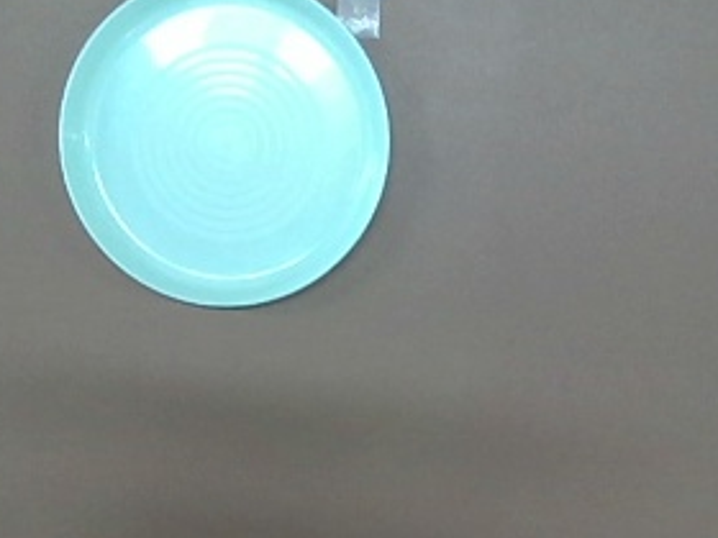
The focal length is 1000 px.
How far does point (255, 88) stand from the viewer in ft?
1.866

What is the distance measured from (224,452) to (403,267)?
154mm

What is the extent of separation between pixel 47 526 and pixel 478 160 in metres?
0.339

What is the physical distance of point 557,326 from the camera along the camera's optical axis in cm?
58.7

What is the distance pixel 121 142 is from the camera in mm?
569

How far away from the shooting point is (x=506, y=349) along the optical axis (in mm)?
588

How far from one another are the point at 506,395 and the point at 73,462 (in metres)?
0.263

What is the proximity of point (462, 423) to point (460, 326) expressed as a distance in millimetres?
59

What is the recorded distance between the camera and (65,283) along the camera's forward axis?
0.580 m

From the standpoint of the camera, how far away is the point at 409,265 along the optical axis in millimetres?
583

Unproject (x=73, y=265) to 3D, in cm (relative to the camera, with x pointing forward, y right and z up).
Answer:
(57.9, -16.7, 0.2)

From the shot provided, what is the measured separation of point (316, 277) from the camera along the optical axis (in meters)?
0.578

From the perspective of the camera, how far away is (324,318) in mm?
584

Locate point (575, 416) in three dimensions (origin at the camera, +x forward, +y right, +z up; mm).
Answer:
(591, 129, -89)

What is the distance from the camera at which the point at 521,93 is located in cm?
57.5

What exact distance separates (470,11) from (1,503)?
40.1 centimetres

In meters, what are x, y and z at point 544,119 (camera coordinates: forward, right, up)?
(0.577, 0.106, 0.085)

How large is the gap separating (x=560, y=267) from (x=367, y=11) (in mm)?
183
